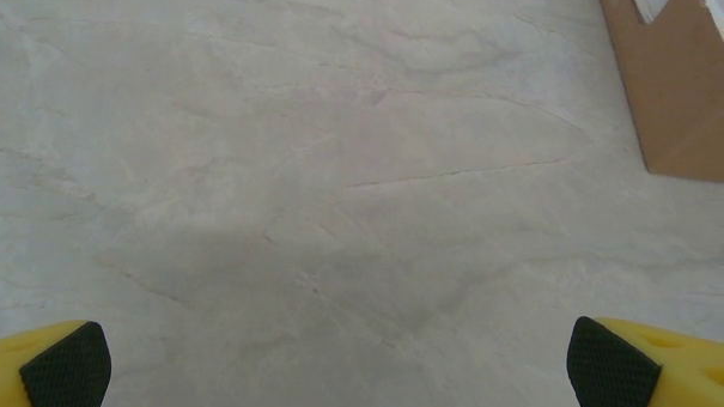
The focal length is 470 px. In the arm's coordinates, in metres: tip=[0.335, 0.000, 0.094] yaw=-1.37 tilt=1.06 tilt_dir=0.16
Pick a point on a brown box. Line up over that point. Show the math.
Brown box: pixel (669, 58)
Where the gripper would land: (322, 405)
Offset right in the picture ≈ 0.150 m
Offset up in the picture ≈ 0.132 m
Picture right, in the arm's axes = (cos(yaw), sin(yaw)) = (cos(-1.37), sin(-1.37)) = (0.199, -0.980)
Picture up, in the arm's axes = (-sin(yaw), cos(yaw)) = (0.980, 0.199)
Move = offset right · picture right + offset up · picture up = 0.150 · (0.199, -0.980) + 0.132 · (0.980, 0.199) = (0.159, -0.121) m
Goal = tip + move = (0.335, 0.000) + (0.159, -0.121) = (0.494, -0.121) m
Distance to move = √(0.159² + (-0.121)²) = 0.200 m
Lined up before the move (within 0.02 m)? 0.200 ≥ 0.02, so no
